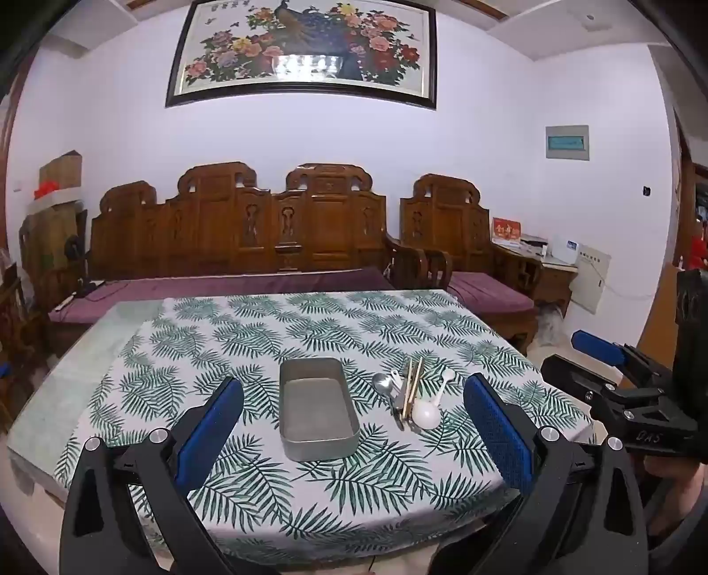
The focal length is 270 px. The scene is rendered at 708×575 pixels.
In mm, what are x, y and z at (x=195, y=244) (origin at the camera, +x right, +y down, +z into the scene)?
(-959, -345, 1432)

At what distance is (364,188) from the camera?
5.217 ft

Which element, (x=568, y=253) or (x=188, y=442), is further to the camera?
(x=568, y=253)

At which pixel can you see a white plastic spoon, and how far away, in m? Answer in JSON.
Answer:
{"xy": [427, 412], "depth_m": 0.452}

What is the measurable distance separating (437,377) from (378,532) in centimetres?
37.0

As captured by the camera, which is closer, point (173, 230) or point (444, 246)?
point (173, 230)

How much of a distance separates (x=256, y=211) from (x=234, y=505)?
1.52 m

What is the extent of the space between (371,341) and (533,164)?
219.0cm

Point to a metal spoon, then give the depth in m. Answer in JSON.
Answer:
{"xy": [381, 383], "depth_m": 0.535}

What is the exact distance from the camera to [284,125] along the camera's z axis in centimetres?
137.7

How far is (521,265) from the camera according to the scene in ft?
4.84

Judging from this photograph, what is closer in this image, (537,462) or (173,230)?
(537,462)

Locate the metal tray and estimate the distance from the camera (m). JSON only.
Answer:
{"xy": [317, 409], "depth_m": 0.475}

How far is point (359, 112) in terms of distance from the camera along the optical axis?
142.6cm

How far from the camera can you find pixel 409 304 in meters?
0.95

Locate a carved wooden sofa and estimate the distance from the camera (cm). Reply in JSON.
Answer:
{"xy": [248, 230], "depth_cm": 149.3}

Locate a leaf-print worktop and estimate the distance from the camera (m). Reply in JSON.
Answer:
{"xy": [248, 337], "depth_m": 0.688}

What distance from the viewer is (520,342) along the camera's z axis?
1398 millimetres

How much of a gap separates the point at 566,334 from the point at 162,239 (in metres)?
2.92

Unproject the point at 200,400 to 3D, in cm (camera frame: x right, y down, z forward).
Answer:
(-30.5, 19.8, 45.6)

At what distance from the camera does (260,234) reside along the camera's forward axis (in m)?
1.51

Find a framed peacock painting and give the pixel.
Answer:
(305, 48)

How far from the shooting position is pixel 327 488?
1.067 ft
